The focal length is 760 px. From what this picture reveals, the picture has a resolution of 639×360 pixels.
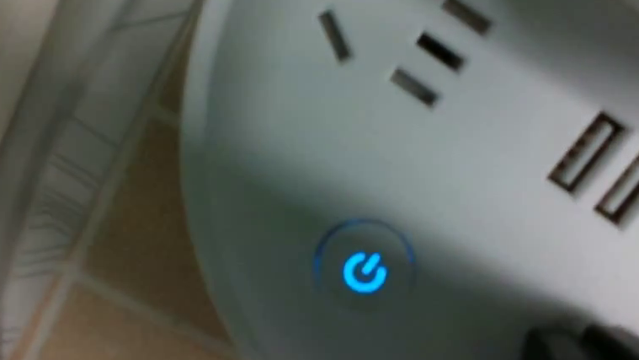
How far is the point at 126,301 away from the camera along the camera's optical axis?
0.510ft

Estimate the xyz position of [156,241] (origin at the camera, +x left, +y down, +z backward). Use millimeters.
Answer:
(33, 12, -152)

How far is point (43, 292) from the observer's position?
154mm

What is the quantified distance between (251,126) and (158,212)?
3.6 cm

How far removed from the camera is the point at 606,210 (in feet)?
0.413

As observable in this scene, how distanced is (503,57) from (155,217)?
0.073 m

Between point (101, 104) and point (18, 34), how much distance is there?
2.2cm

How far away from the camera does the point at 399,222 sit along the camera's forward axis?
0.418ft

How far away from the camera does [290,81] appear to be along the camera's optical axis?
124mm

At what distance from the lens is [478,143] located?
0.124 meters

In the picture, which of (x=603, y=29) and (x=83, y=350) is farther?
(x=83, y=350)

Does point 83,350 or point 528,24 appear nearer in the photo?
point 528,24

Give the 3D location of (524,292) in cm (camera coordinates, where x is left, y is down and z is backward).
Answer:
(-3.4, 1.9, -12.9)

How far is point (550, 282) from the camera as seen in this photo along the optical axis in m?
0.128

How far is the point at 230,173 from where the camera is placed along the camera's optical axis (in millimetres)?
127

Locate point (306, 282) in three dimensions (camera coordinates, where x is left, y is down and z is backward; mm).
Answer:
(2, 18, -130)

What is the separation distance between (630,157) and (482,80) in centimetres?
2.6

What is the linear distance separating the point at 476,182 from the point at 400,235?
0.050 feet

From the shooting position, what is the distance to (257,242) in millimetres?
129

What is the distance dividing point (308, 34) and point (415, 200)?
32 millimetres
